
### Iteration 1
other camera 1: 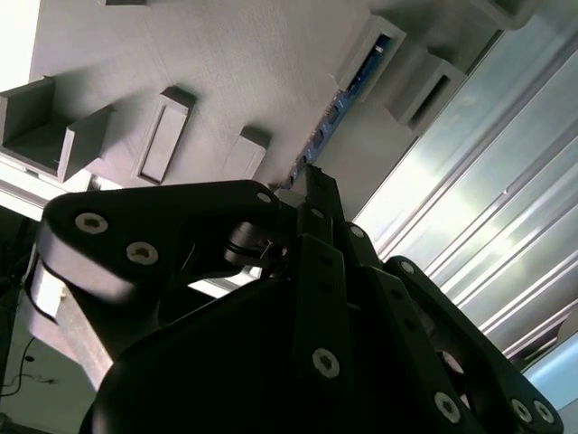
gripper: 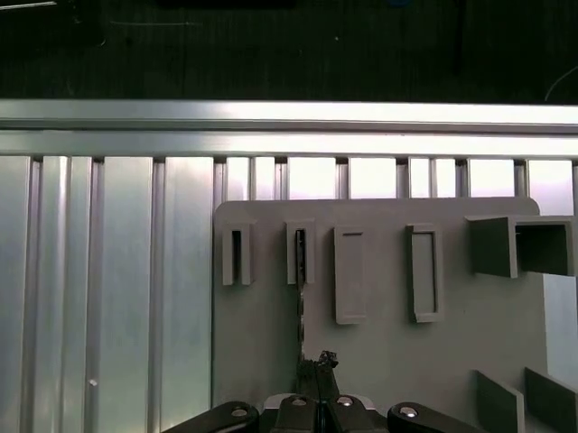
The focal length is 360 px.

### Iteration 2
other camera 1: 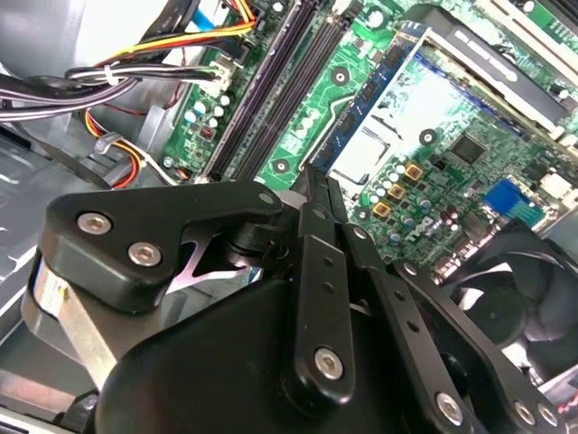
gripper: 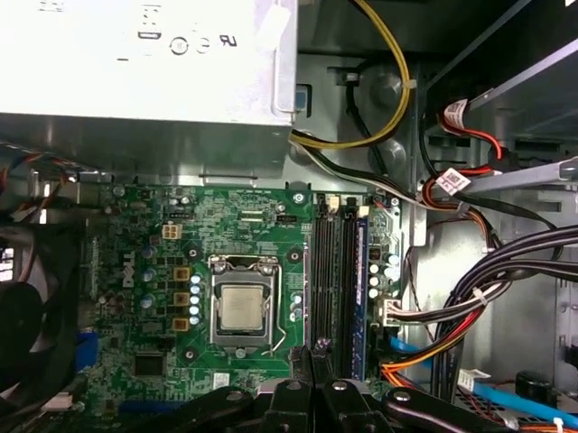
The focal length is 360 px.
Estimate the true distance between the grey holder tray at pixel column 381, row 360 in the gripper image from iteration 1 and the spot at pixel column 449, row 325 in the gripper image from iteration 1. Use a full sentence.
The 3D distance between the grey holder tray at pixel column 381, row 360 in the gripper image from iteration 1 and the spot at pixel column 449, row 325 in the gripper image from iteration 1 comes to 5 cm.
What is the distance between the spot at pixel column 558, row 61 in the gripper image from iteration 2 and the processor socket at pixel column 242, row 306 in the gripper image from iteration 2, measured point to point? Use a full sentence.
The spot at pixel column 558, row 61 in the gripper image from iteration 2 and the processor socket at pixel column 242, row 306 in the gripper image from iteration 2 sit about 22 cm from each other.
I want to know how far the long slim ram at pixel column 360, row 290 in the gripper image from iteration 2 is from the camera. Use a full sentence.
The long slim ram at pixel column 360, row 290 in the gripper image from iteration 2 sits 25 cm from the camera.
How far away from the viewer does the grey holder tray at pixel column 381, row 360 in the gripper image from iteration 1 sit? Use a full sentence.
The grey holder tray at pixel column 381, row 360 in the gripper image from iteration 1 is at a depth of 22 cm.
